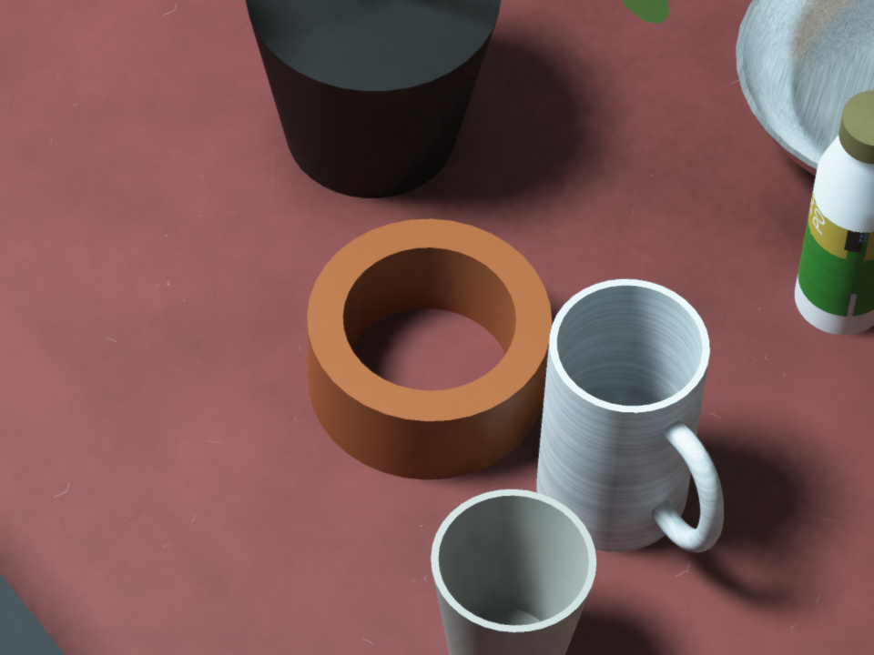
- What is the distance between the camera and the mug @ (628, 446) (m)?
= 1.53
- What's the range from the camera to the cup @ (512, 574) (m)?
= 1.56
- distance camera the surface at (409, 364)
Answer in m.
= 1.65
